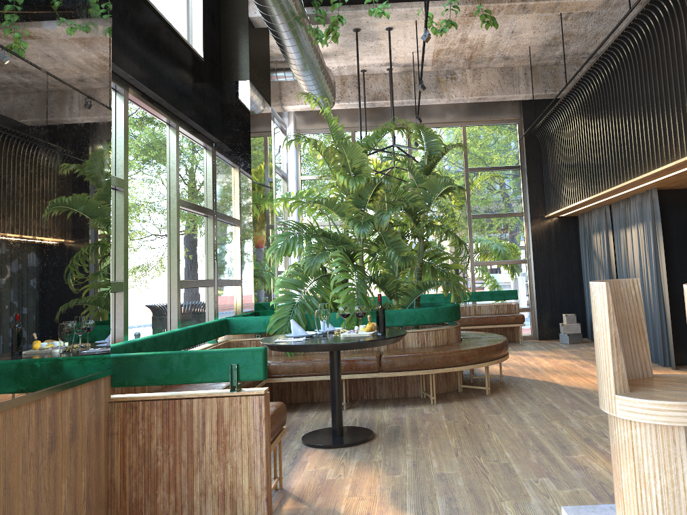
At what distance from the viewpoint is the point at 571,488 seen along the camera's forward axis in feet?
10.6

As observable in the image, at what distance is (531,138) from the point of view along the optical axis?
9.90 m

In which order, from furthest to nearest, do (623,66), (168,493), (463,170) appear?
1. (463,170)
2. (623,66)
3. (168,493)

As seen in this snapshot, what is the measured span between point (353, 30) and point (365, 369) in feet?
15.2

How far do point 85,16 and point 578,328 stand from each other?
812cm

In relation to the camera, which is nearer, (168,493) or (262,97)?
(168,493)

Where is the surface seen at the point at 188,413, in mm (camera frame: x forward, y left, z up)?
(3165, 763, -774)

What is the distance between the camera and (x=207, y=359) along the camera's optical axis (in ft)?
10.5

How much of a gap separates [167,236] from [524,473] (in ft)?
10.9

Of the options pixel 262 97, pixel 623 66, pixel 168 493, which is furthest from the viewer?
pixel 262 97

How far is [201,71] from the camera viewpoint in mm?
5664

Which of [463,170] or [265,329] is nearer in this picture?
[265,329]

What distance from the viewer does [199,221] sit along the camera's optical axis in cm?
596

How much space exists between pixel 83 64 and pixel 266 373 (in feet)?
5.83

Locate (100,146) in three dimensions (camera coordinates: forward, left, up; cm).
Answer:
(316, 123, 57)

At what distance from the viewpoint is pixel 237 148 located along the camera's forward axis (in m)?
6.26

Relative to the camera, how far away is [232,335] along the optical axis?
20.3 ft

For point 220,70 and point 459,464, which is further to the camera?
point 220,70

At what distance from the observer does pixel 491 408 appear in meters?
5.19

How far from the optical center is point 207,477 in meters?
3.15

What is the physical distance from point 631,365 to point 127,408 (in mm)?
2398

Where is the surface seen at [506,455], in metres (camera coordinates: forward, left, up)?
(3.87, -1.04, -1.26)

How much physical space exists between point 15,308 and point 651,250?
6479 millimetres
